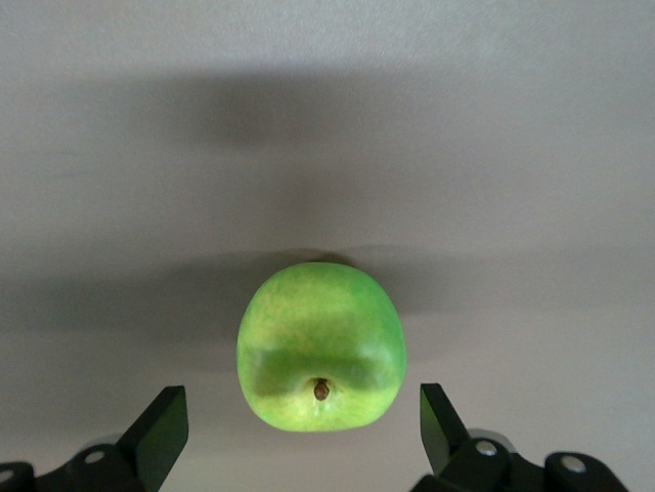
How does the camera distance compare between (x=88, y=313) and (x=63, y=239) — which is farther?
(x=88, y=313)

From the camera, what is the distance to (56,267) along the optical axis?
21.6 centimetres

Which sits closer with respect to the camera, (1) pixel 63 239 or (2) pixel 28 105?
(2) pixel 28 105

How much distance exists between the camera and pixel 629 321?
0.239 m

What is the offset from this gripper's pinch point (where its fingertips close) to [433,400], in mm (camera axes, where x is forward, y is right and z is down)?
(-31, 46, -9)

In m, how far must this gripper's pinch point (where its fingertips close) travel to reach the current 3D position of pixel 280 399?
0.018

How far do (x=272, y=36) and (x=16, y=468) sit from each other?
6.79 inches

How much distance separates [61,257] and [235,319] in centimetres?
10.0

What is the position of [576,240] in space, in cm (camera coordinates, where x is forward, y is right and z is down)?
(21.5, 13.5, -0.4)

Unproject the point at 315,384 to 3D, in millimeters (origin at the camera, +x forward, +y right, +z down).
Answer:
(177, -6, 61)

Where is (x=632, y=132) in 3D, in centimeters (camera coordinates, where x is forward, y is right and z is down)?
(19.1, 14.8, -5.6)

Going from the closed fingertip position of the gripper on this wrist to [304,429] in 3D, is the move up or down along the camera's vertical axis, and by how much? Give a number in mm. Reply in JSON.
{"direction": "down", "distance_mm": 25}

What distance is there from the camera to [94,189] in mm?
198

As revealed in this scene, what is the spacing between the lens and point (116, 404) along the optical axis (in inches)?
10.21

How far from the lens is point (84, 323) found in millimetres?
232

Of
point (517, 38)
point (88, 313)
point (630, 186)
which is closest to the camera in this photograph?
point (517, 38)

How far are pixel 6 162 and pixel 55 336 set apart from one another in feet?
0.344

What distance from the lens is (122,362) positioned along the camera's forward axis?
0.804 feet

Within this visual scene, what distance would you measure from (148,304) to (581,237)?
9.67 inches

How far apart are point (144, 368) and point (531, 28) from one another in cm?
27.8

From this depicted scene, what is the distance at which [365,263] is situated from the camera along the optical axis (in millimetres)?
219

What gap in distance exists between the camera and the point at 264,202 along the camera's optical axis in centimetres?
20.3

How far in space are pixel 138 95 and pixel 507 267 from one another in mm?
208

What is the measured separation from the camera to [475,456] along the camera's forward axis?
3.96 inches

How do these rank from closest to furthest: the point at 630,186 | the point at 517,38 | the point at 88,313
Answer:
the point at 517,38, the point at 630,186, the point at 88,313

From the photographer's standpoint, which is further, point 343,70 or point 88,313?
point 88,313

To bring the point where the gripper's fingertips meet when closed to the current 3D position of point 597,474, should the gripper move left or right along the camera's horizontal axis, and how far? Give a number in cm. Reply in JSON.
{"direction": "right", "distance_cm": 7.3}
